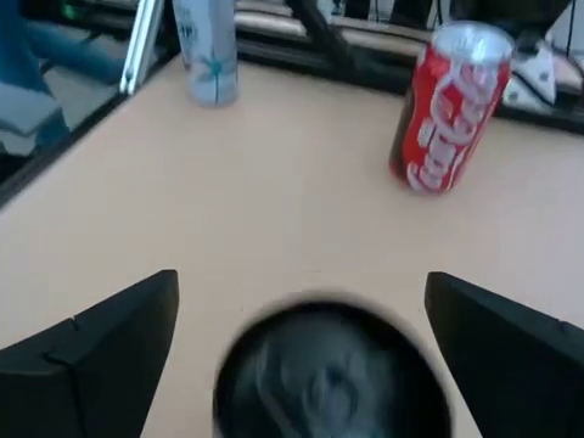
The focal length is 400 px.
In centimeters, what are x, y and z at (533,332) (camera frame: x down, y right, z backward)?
(2.0, 4.3, -7.2)

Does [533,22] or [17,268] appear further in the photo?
[533,22]

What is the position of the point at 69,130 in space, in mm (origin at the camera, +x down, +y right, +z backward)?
(-93, -234, -396)

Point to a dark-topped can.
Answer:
(330, 372)

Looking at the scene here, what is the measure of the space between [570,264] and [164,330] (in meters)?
0.330

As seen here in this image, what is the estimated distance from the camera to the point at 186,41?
37.7 cm

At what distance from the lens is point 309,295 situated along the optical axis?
0.285 meters

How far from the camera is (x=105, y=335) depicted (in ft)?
0.215

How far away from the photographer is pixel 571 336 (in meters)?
0.072

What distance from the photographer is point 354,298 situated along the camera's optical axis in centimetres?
28.5

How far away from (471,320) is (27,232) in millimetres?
341

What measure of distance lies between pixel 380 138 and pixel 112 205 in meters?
0.268

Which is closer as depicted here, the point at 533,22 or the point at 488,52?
the point at 488,52

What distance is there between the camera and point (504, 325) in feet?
0.257

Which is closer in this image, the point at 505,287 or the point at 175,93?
the point at 505,287

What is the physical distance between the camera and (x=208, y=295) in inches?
11.03

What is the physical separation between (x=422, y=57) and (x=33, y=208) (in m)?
0.341

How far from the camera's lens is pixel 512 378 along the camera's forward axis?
77mm
